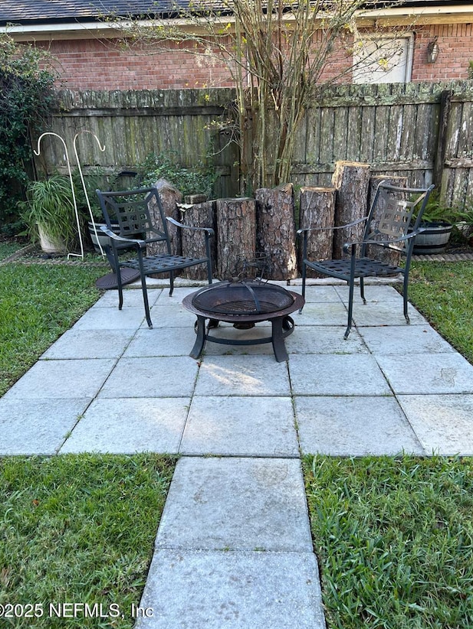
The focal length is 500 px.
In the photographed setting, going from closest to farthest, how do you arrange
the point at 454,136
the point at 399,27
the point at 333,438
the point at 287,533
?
the point at 287,533 → the point at 333,438 → the point at 454,136 → the point at 399,27

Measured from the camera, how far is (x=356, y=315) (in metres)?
4.16

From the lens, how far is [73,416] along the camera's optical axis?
2749 mm

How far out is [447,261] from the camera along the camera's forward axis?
18.6 feet

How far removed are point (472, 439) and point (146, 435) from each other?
5.20 feet

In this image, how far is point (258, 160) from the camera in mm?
6002

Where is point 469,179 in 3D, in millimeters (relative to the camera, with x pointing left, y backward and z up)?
(-2891, -6282, 1679)

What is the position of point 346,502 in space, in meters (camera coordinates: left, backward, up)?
(-0.44, -2.02, -0.75)

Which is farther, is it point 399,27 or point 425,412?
point 399,27

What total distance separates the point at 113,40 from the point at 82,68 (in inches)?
31.1

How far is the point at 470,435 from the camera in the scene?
2464 mm

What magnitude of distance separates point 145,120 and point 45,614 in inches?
232

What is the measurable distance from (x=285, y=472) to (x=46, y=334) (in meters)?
2.40

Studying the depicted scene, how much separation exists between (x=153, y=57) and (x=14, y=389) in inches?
303

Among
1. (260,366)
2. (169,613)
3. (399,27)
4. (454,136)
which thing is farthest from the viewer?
(399,27)

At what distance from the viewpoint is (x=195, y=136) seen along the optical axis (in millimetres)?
6398

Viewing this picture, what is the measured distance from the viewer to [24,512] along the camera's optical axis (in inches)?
79.9

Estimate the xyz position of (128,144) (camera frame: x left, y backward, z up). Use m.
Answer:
(1.39, -6.49, 2.20)

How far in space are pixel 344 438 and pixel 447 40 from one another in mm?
8671

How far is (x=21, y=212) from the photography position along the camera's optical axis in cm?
694

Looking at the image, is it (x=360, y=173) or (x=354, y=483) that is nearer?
(x=354, y=483)

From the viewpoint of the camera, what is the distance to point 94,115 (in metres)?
6.43
